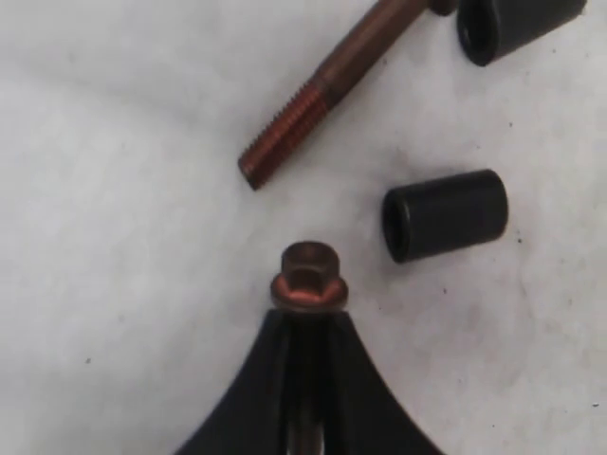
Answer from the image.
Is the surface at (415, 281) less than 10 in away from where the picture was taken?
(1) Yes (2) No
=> 1
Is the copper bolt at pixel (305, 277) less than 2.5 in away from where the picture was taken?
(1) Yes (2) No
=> 2
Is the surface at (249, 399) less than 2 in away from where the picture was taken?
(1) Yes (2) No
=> 2
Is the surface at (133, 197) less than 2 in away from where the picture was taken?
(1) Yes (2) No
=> 2
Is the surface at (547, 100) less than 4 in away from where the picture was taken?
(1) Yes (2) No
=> 2
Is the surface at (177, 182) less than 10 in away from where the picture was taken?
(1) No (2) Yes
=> 2
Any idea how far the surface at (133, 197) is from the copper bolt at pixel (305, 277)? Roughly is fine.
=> 2 in
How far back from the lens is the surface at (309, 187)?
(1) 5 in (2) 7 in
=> 1
